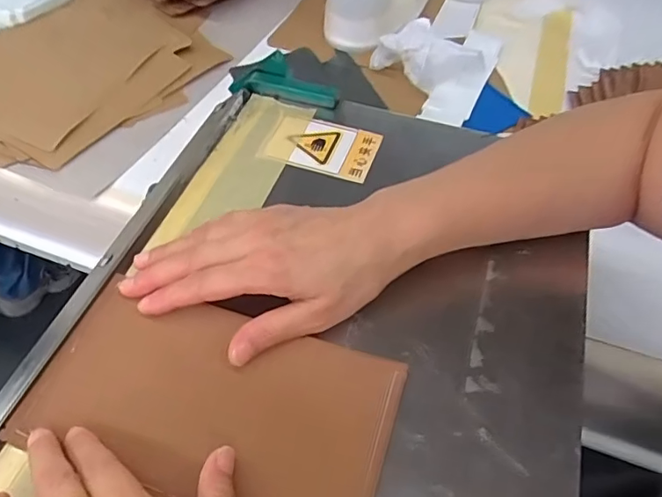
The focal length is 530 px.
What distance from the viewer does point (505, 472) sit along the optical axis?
0.906 feet

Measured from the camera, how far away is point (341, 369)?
0.29 meters

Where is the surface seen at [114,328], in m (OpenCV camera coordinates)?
(-0.131, 0.049, 0.306)

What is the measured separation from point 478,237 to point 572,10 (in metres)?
0.69

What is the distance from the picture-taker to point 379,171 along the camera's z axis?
1.472 feet

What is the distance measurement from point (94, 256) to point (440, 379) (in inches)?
19.61

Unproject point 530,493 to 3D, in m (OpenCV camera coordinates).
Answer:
(0.099, 0.124, 0.271)

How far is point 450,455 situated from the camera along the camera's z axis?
10.99 inches

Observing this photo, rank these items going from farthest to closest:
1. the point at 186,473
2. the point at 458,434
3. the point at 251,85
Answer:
the point at 251,85, the point at 458,434, the point at 186,473

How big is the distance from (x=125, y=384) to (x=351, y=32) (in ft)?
2.06

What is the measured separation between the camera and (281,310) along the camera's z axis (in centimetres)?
30.1

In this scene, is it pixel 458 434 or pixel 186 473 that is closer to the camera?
pixel 186 473

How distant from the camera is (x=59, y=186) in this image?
1.802ft

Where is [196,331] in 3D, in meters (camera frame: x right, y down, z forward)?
(-0.081, 0.050, 0.309)

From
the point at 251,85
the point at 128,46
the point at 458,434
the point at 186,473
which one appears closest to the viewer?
the point at 186,473

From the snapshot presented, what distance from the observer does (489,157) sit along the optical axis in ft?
1.22

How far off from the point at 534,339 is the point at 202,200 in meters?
0.25

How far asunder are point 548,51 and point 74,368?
33.41 inches

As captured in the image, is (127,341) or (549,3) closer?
(127,341)

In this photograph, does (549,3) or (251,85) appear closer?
(251,85)

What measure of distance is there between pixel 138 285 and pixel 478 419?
0.690ft

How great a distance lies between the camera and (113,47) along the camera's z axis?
70.5 cm

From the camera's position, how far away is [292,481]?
26.0 cm
